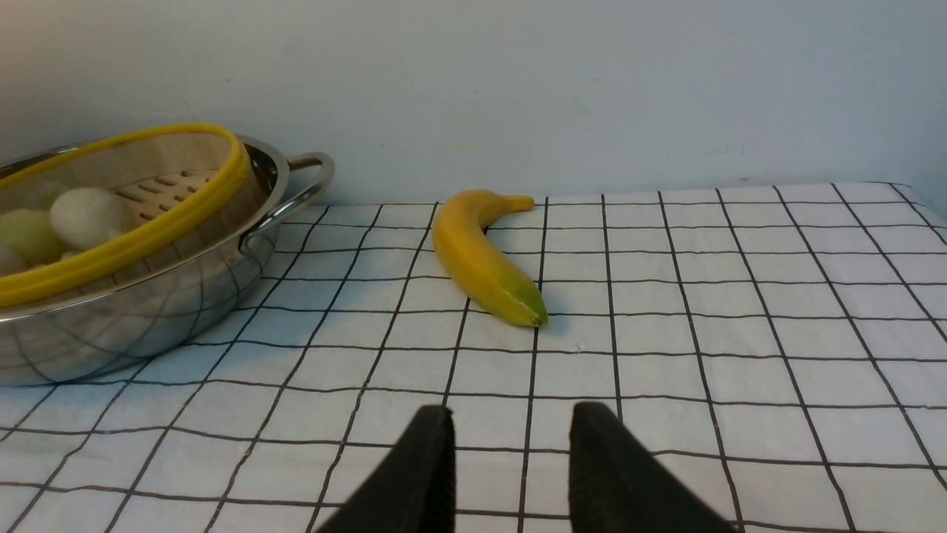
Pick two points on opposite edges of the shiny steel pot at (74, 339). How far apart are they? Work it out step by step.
Actual size ~ 24.4 cm
Opposite edges: (13, 384), (329, 157)
Size in pixels = sqrt((329 - 13)**2 + (384 - 157)**2) = 389 px
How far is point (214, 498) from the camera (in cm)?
32.9
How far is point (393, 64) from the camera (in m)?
0.533
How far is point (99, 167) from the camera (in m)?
0.543
